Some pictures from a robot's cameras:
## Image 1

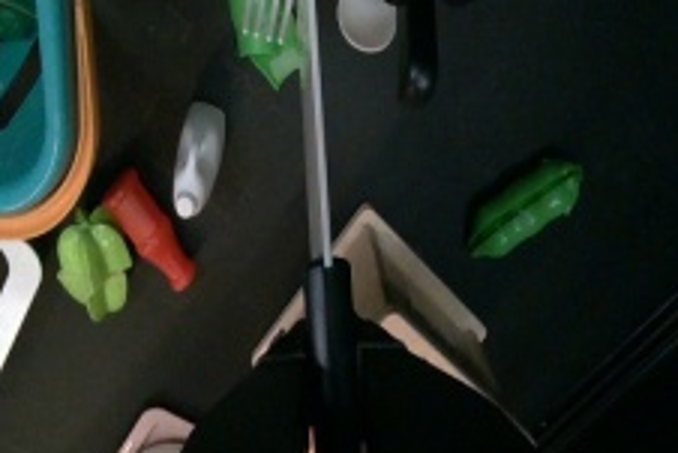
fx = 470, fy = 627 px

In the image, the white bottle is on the left.
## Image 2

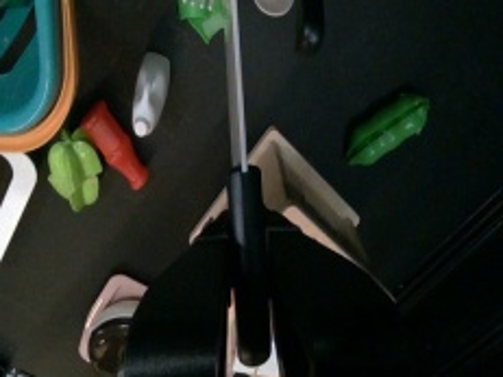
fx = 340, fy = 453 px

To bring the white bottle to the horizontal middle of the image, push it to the right.
